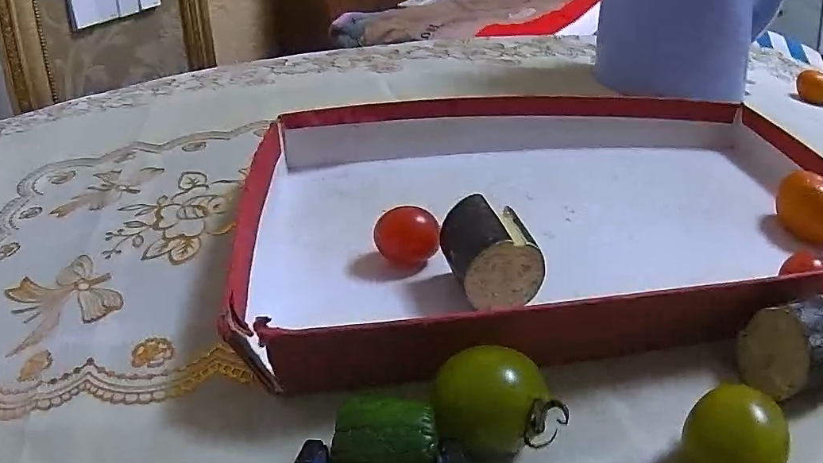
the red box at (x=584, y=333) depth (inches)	8
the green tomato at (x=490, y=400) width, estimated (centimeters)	3
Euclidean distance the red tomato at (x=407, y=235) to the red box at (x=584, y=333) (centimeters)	9
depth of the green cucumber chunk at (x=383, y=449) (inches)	6
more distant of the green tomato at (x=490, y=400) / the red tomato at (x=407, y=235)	red tomato
